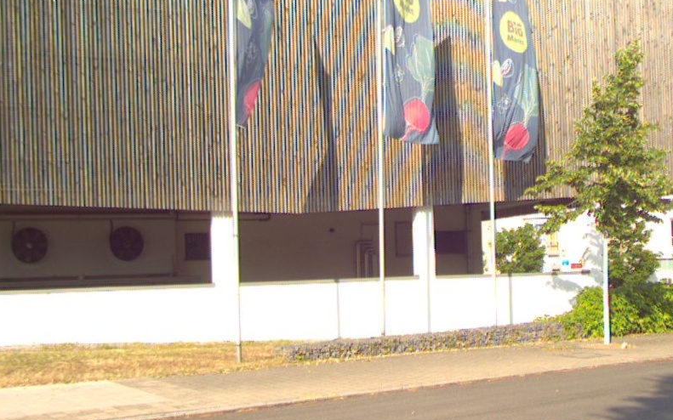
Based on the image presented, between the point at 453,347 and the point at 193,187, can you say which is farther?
the point at 193,187

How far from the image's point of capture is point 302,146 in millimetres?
17865

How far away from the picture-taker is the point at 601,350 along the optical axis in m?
14.4

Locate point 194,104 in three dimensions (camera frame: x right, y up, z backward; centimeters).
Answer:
(-282, 203, -1726)

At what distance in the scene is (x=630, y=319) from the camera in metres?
18.1

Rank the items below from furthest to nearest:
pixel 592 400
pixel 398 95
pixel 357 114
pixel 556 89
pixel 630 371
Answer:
pixel 556 89, pixel 357 114, pixel 398 95, pixel 630 371, pixel 592 400

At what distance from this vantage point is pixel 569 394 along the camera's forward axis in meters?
9.74

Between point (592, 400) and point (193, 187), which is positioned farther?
point (193, 187)

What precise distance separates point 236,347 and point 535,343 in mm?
5707

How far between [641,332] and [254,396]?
37.3ft

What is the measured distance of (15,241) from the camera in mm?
21363

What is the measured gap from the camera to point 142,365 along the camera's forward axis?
12.9 metres

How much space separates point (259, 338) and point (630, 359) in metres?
7.53

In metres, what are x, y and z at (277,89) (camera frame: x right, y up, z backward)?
(-1.19, 2.38, -17.76)

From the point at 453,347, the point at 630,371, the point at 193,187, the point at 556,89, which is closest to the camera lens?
the point at 630,371

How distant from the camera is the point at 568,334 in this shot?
1710 centimetres

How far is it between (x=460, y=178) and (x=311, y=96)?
12.5 feet

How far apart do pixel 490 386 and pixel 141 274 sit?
46.8 ft

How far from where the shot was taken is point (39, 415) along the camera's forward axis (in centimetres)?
844

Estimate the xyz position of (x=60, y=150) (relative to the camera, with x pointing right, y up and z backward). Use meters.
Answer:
(-5.18, 1.07, -16.36)

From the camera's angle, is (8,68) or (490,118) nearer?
(8,68)

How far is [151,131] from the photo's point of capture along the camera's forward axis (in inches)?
666

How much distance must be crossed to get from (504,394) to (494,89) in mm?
9133
